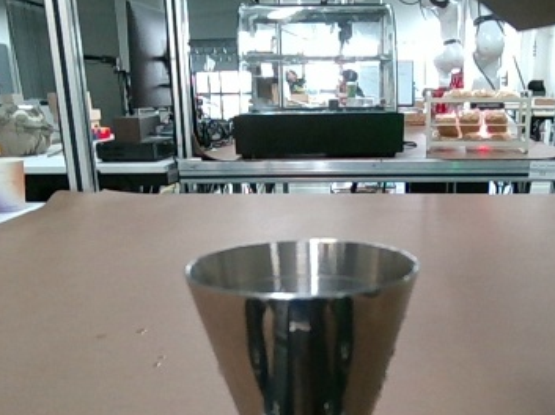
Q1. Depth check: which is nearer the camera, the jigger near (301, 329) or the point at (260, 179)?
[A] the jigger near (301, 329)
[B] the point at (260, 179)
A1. A

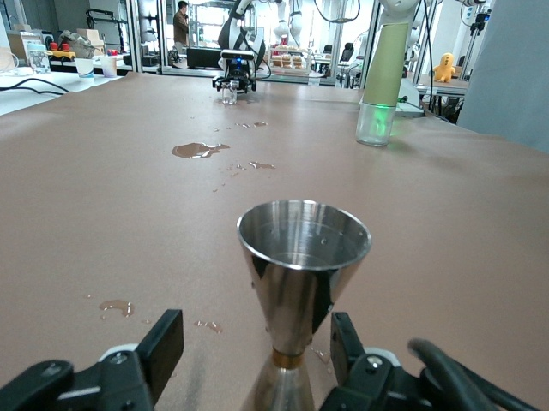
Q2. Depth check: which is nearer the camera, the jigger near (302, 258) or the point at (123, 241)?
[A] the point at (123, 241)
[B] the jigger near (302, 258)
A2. B

